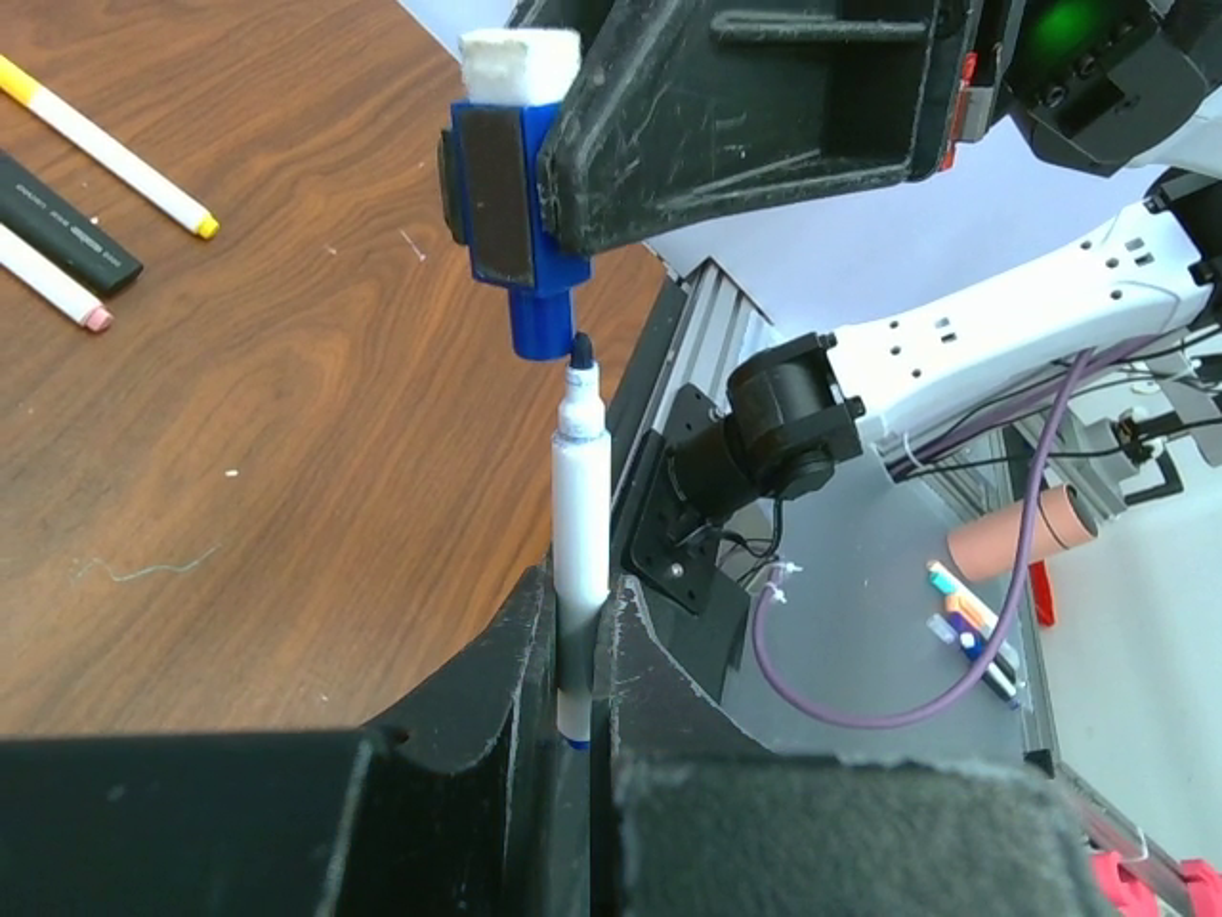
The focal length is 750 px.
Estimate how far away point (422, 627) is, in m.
0.371
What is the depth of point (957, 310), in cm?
43.2
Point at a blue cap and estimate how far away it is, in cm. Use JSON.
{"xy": [541, 319], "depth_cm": 9.9}
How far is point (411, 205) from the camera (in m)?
0.505
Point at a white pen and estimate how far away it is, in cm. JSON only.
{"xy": [583, 440], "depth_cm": 11.0}
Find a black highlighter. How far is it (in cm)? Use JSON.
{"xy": [35, 211], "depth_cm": 32.0}
